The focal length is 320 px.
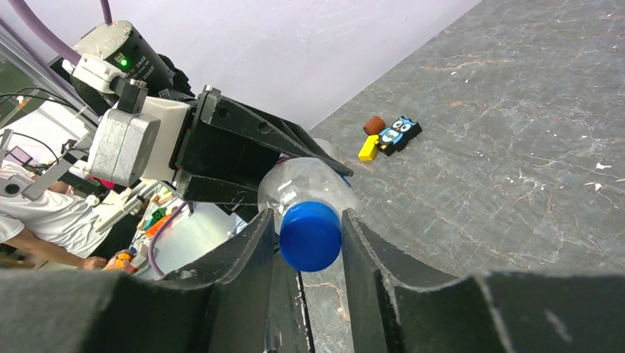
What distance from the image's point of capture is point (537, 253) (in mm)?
288

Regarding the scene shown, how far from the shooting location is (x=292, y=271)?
1.539 feet

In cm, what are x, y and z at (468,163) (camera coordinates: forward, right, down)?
(40.7, 20.2, -1.8)

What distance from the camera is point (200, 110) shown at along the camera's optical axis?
22.2 cm

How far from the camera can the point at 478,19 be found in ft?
2.093

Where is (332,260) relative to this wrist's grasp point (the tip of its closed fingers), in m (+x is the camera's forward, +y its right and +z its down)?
(-0.002, 0.011, 0.022)

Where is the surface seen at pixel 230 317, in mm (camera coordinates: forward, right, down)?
(63, -16, 28)

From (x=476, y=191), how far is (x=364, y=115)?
33.2 centimetres

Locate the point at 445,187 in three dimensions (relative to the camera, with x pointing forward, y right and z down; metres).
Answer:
(0.404, 0.171, 0.012)

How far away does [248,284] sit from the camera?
0.081m

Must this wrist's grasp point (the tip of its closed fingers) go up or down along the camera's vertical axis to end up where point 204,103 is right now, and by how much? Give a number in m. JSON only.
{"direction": "up", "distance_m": 0.069}

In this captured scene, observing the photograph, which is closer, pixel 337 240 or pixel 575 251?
pixel 337 240

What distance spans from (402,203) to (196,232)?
52.5 cm

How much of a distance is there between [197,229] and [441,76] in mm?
632

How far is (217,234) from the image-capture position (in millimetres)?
690

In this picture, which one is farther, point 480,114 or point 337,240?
point 480,114

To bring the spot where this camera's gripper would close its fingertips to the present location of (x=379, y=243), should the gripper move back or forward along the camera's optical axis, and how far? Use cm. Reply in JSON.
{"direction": "back", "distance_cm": 5.0}

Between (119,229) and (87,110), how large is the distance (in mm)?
866

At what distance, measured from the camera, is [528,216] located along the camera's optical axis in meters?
0.316

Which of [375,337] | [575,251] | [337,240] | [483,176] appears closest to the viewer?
[375,337]

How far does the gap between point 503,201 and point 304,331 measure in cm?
27.3

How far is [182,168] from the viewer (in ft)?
0.750

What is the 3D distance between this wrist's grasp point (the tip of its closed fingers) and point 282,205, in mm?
36

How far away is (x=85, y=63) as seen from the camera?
178 mm

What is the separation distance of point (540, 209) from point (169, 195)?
1000mm

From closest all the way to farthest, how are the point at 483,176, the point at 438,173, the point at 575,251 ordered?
1. the point at 575,251
2. the point at 483,176
3. the point at 438,173

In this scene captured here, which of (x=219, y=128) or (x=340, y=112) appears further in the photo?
(x=340, y=112)
